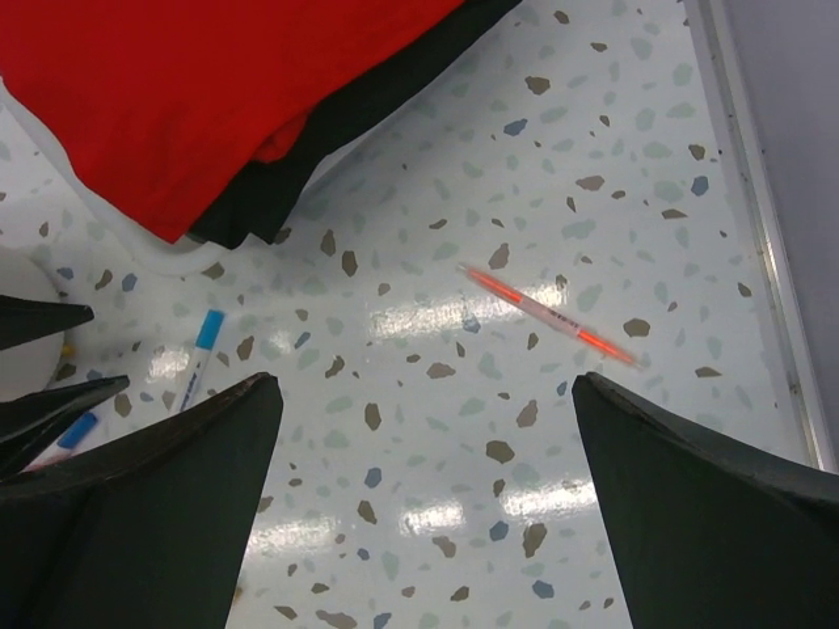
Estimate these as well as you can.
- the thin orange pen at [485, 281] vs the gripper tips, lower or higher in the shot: higher
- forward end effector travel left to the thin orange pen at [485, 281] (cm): 19.0
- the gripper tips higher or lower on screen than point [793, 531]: higher
